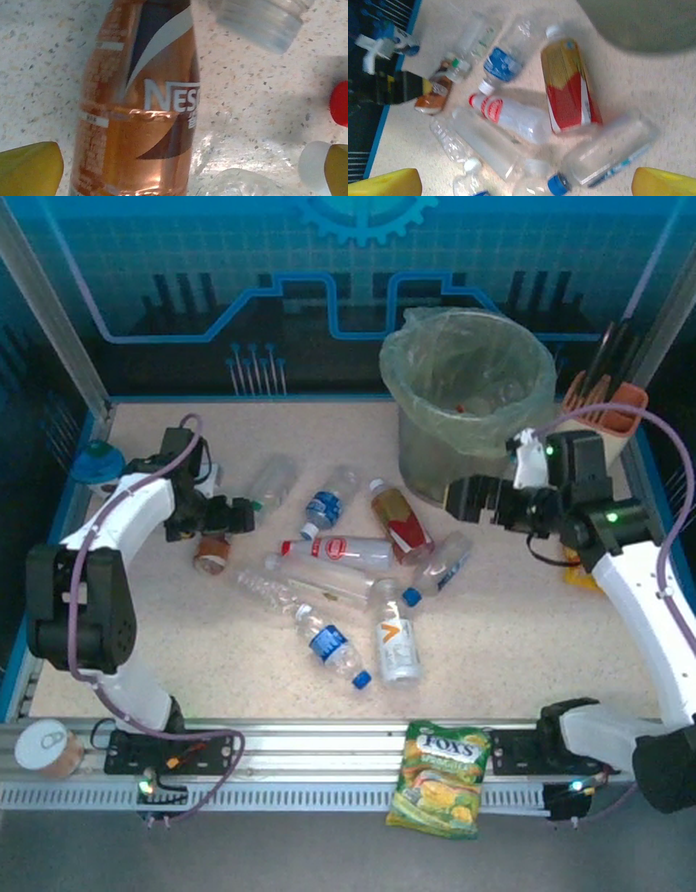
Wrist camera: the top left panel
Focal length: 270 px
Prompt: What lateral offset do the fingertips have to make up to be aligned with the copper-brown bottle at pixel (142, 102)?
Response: left: 2.0 cm

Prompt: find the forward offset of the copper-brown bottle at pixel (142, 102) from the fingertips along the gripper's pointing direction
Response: 1.9 cm

